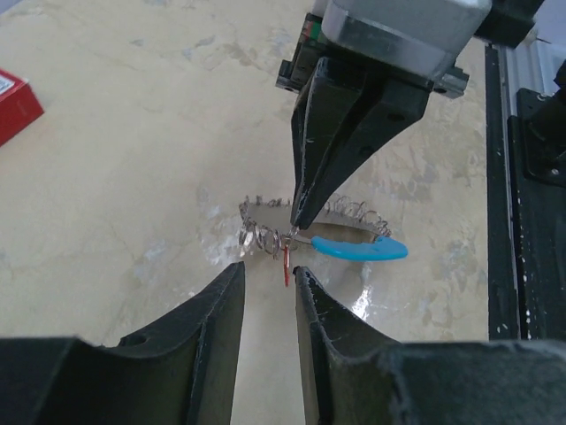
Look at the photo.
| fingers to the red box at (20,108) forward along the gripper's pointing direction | 25 cm |
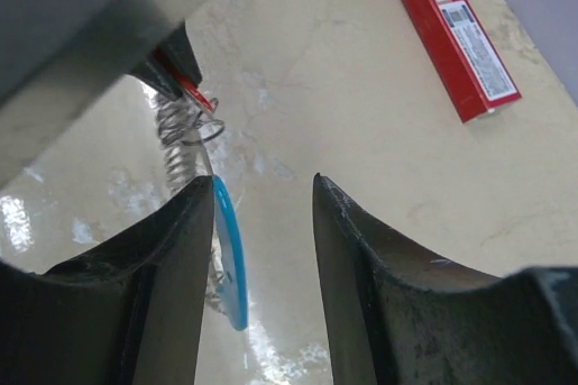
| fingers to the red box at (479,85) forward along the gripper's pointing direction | 25 cm |
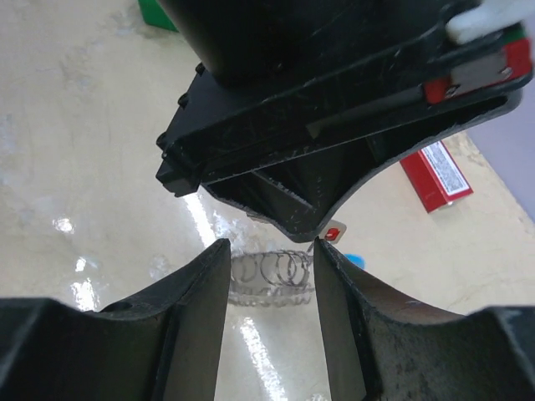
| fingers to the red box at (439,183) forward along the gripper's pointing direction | 22 cm |
